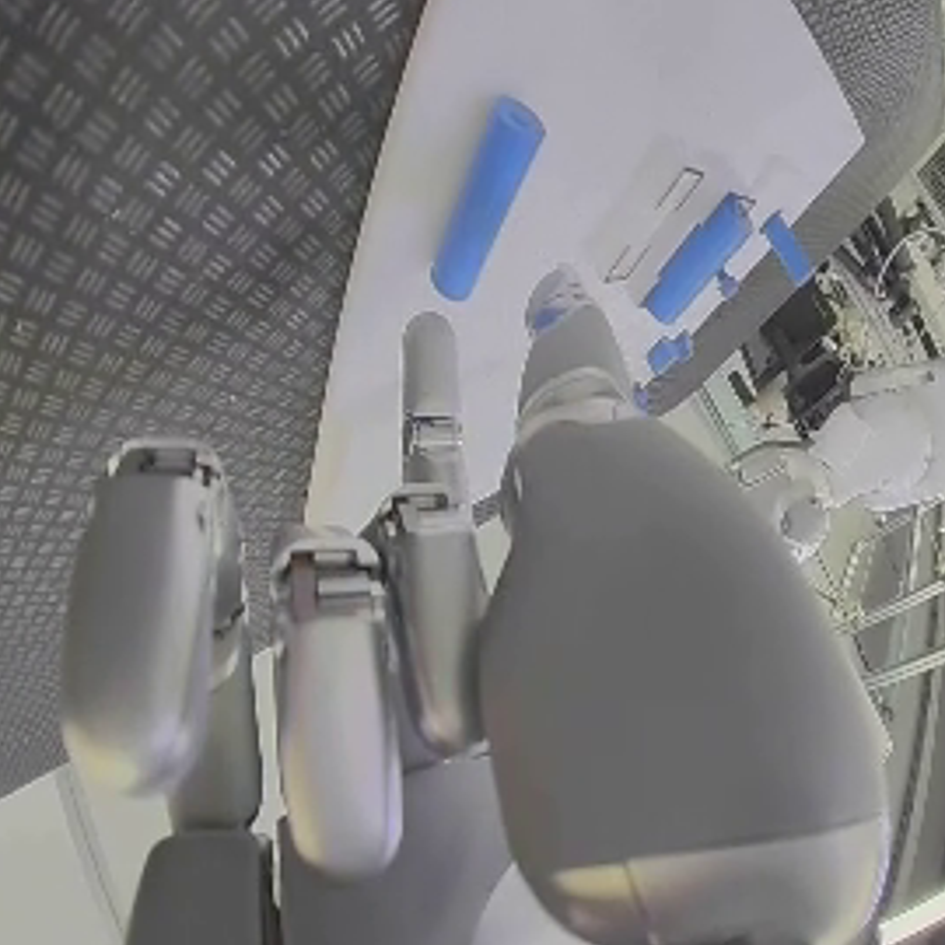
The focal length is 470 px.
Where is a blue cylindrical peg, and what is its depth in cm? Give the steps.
Pixel: (491, 194)
Edge pixels: (448, 300), (523, 107)
Apparent size = sqrt((523 - 448)^2 + (300 - 107)^2) = 207 px
Real size: about 5.2 cm
Depth = focal length * real size / apparent size = 470 * 5.2 / 207 = 11.8 cm
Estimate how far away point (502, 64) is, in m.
0.10
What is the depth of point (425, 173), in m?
0.11
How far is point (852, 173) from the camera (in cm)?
33.1
